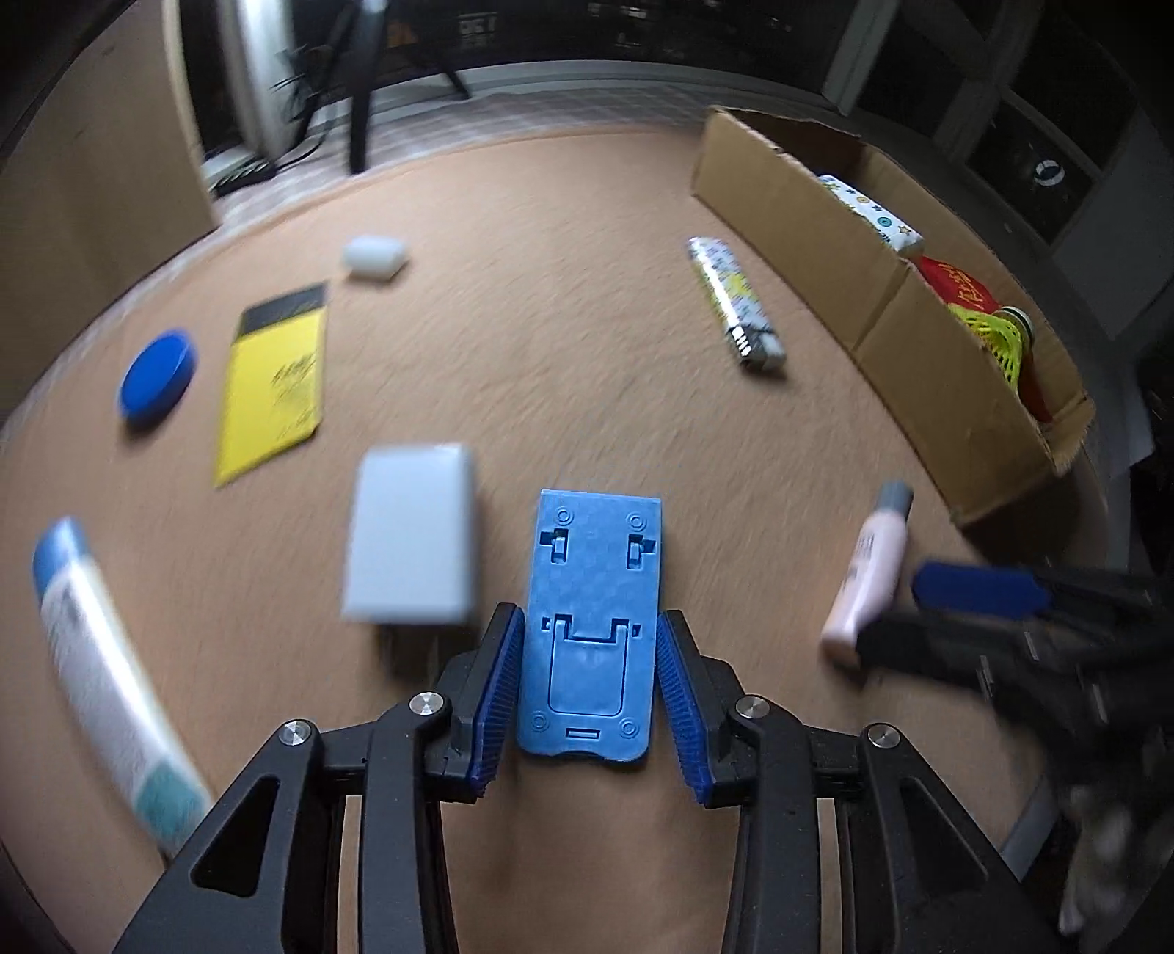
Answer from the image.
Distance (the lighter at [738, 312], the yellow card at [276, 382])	21.0 centimetres
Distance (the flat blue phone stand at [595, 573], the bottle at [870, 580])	9.5 centimetres
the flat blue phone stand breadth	3.5 centimetres
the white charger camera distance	11.6 centimetres
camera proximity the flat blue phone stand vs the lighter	the flat blue phone stand
